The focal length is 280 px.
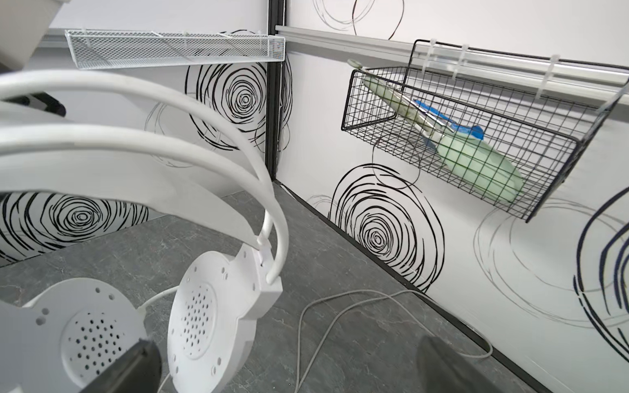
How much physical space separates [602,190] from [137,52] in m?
0.787

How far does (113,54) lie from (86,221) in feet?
1.268

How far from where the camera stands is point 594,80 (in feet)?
1.157

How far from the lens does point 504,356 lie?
0.534 m

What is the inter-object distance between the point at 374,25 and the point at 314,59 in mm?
194

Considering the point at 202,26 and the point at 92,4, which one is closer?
the point at 92,4

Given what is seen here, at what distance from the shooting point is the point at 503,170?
1.015ft

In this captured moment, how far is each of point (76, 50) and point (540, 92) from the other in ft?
2.363

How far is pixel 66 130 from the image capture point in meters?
0.082

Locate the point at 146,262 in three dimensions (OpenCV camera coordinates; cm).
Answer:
(-36.3, 13.4, 55.6)

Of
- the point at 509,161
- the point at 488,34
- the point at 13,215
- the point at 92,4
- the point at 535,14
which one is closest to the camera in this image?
the point at 509,161

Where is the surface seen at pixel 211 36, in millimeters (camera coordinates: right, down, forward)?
(-240, -344, 608)

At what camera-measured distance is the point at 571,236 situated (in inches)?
17.25

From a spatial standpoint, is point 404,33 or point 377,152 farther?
point 377,152

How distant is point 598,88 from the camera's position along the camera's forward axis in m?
0.352

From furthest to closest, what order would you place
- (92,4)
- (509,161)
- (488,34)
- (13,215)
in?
(13,215) → (92,4) → (488,34) → (509,161)

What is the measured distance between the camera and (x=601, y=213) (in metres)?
0.408

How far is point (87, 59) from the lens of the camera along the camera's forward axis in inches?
17.89

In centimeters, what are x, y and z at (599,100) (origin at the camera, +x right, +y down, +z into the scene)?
(33.0, -10.5, 35.4)

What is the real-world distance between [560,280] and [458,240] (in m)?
0.148

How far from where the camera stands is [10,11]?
4.84 inches

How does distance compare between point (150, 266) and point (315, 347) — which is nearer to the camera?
point (315, 347)

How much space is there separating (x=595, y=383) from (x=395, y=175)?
0.428m
